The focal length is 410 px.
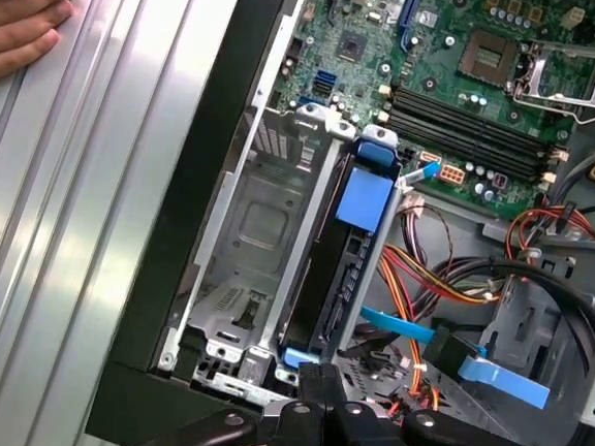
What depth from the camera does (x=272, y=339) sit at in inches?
7.90

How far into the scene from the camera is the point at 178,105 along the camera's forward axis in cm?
35.5

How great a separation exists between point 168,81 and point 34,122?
4.86 inches

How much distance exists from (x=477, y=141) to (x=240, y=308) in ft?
0.762

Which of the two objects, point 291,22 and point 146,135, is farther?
point 146,135

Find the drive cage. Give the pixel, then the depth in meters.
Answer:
[256,219], 0.352 meters

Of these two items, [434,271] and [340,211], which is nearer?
[340,211]

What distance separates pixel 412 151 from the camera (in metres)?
0.331

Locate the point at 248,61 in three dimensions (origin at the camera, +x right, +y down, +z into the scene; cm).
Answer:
(-2.2, -7.2, 18.3)

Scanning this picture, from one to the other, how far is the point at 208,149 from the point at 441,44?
0.837ft

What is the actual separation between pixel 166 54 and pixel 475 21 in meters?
0.265

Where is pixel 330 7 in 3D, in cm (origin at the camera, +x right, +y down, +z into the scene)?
(2.7, -17.9, 33.9)

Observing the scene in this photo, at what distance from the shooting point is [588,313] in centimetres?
24.4

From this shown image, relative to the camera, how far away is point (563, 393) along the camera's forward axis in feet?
0.833

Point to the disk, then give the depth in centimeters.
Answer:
(331,281), 20.2 centimeters

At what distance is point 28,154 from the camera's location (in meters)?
0.352

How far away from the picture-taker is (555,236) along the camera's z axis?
31.3 cm

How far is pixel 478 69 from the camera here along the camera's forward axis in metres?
0.340
